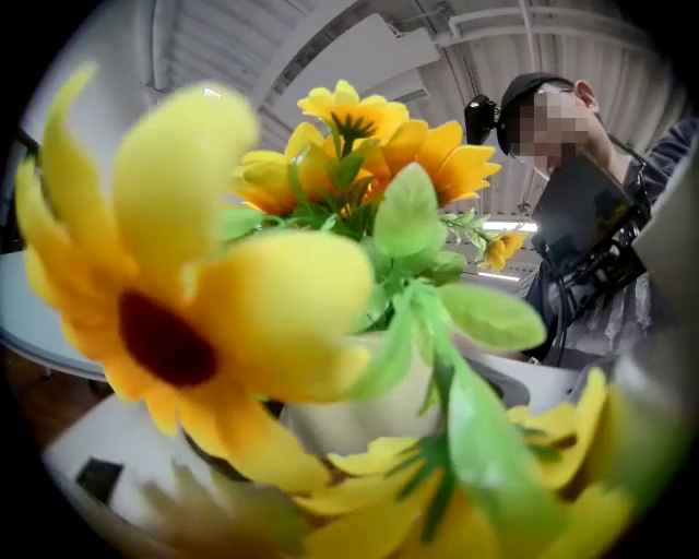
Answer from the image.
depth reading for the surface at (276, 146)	7 ft
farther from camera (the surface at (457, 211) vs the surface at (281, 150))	The surface at (457, 211)
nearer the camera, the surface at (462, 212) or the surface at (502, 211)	The surface at (502, 211)
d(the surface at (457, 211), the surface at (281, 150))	11 ft
